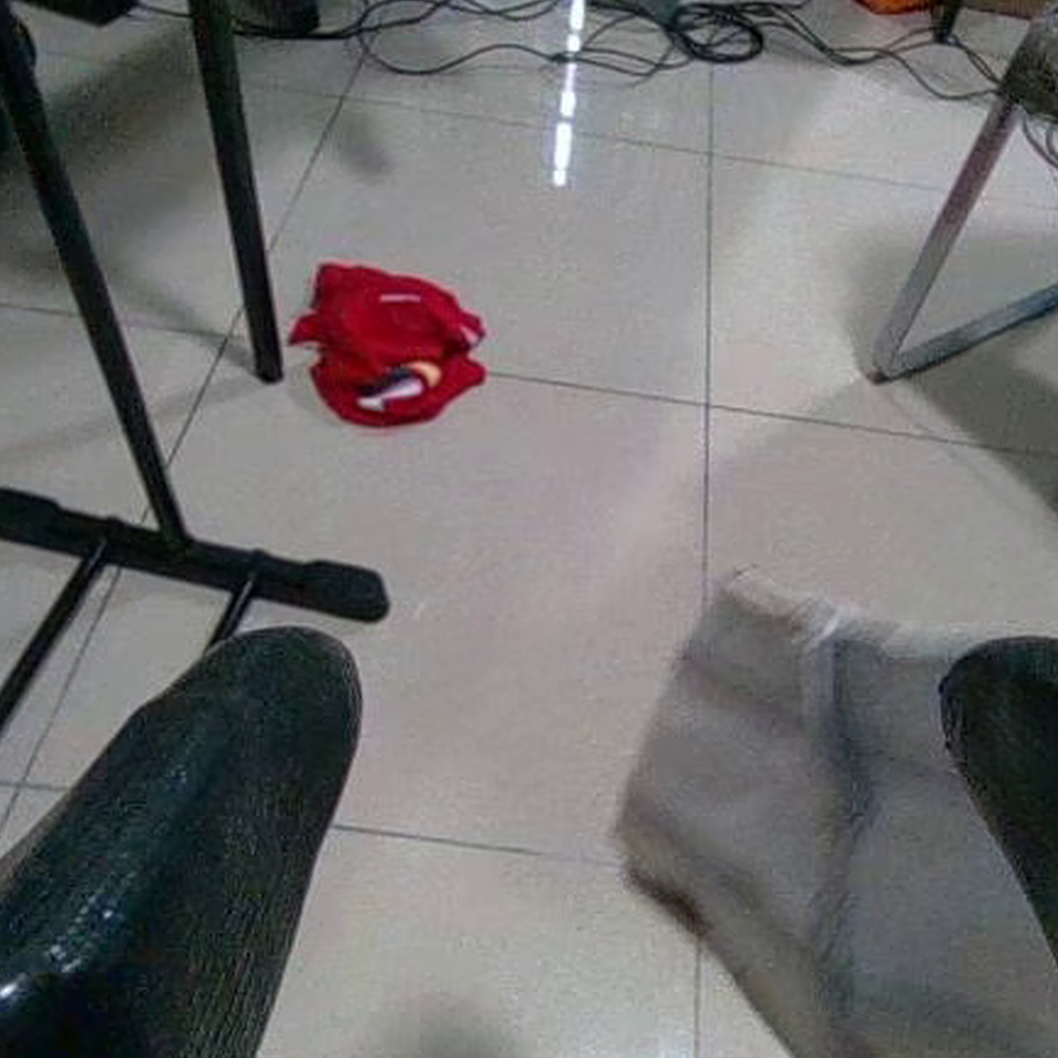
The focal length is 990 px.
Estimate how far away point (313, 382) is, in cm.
108.3
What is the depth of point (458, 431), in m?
1.070
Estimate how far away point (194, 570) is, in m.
0.909
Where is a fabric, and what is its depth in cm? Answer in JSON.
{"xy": [394, 335], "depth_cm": 107.7}
